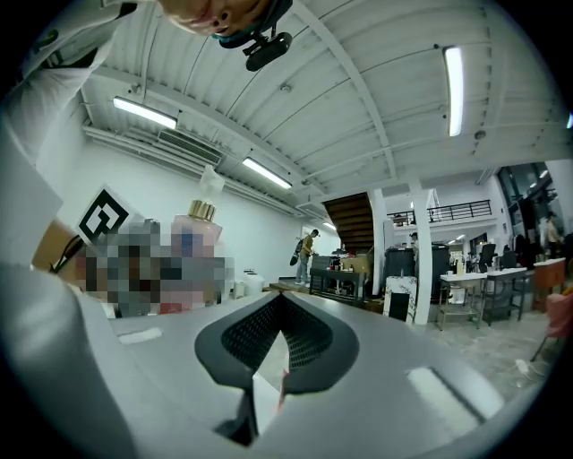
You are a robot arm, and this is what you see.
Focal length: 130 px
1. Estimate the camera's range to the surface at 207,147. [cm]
202.4
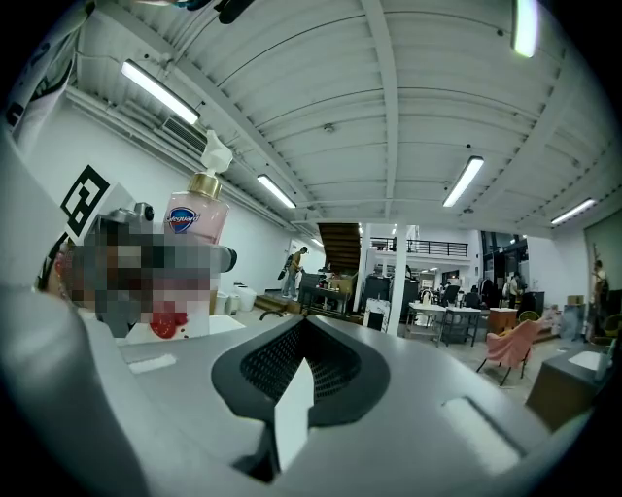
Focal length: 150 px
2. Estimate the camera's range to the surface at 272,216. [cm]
380.2
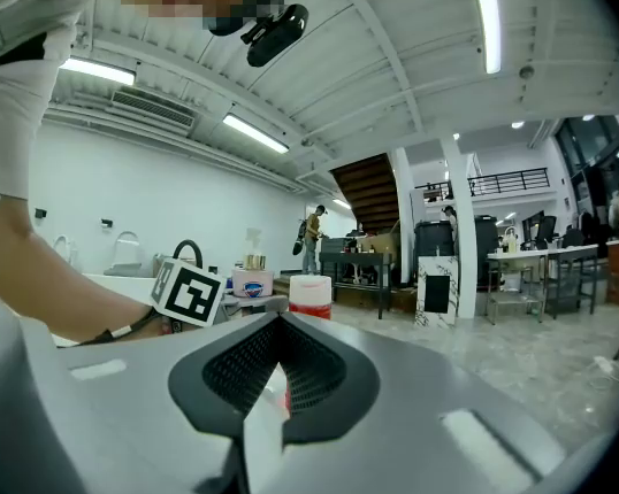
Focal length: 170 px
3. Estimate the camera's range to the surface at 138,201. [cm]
184.1
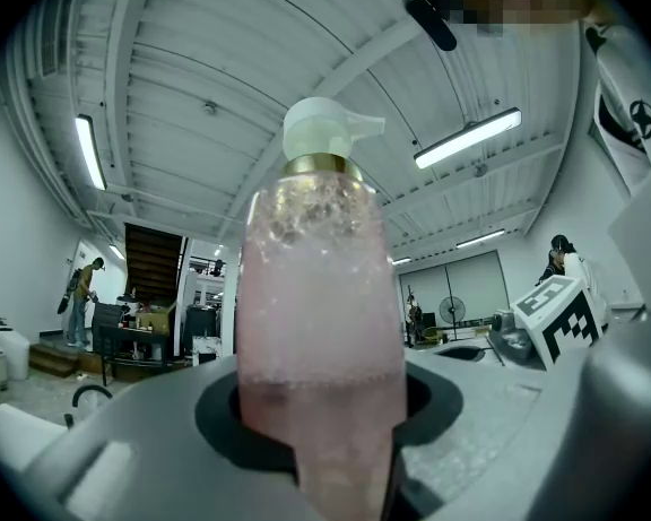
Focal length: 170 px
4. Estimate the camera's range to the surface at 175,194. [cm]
196.2
